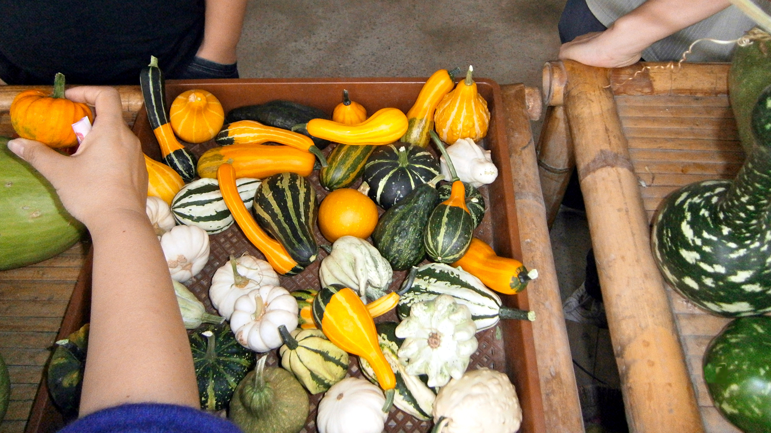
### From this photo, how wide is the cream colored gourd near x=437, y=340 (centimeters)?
9.2

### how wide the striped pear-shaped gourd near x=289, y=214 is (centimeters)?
7.0

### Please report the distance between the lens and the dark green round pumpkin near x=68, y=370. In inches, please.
24.4

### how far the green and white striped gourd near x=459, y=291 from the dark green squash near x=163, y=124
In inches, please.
16.5

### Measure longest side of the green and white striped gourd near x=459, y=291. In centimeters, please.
14.5

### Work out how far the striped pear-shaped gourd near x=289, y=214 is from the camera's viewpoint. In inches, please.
28.7

